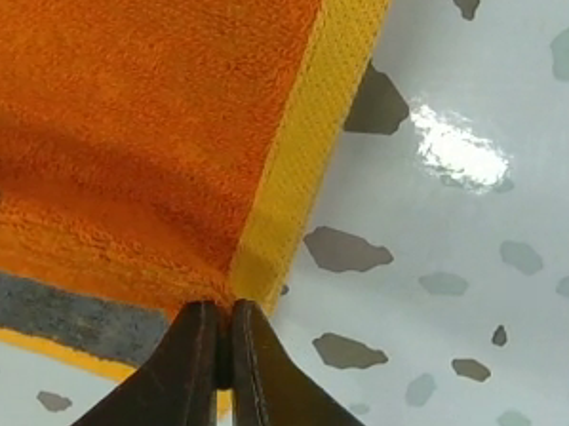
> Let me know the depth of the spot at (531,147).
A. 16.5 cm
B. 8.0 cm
A.
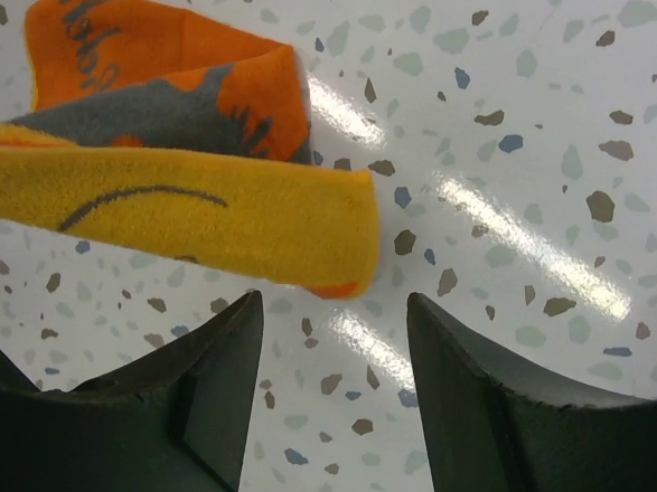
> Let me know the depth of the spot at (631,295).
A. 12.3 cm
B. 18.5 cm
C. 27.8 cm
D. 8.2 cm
C.
